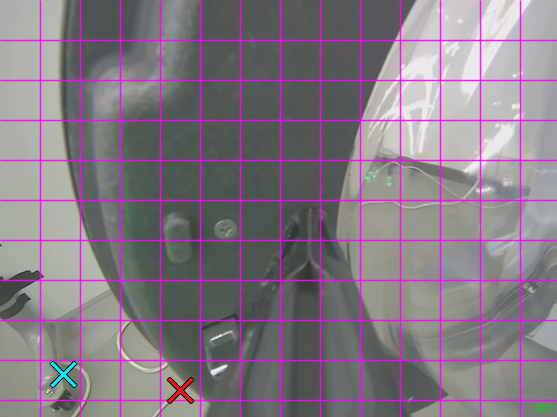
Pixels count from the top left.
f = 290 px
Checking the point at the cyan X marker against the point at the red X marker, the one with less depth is the point at the red X marker.
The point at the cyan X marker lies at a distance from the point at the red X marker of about fourteen inches.
